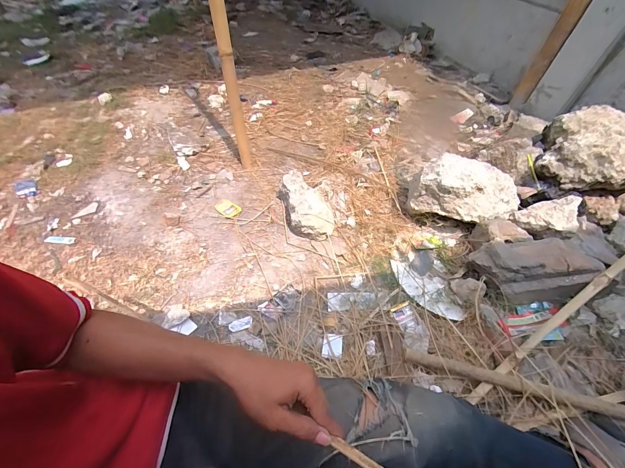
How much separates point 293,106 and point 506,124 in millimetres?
1091

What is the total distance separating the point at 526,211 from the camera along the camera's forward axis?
0.95 metres

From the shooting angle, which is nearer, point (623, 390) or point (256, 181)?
point (623, 390)

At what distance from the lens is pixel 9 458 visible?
23.7 centimetres

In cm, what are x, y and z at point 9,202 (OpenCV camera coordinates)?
(-115.8, -11.9, 107.7)

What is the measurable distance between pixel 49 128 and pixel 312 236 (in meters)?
1.37

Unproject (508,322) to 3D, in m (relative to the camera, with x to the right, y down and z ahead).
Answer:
(0.555, 0.251, 0.804)

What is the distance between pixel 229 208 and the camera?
1.12 metres

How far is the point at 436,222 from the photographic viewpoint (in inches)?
40.53

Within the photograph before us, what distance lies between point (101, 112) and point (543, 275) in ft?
6.39

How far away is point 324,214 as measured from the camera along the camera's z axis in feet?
3.39

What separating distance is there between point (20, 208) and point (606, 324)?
1982 millimetres

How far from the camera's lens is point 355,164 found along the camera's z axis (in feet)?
4.19

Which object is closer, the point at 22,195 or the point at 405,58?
the point at 22,195

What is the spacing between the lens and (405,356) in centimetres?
73.8

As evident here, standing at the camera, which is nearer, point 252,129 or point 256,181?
point 256,181

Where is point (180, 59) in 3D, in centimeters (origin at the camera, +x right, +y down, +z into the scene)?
(-83.7, -110.9, 178.9)

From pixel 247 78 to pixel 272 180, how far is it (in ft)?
2.99

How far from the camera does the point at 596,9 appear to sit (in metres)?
1.10

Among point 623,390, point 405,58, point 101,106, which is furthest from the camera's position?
point 405,58

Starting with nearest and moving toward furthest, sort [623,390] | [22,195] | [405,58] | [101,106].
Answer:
[623,390], [22,195], [101,106], [405,58]

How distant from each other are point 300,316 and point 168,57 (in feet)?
6.42

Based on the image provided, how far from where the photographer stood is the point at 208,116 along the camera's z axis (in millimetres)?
1475
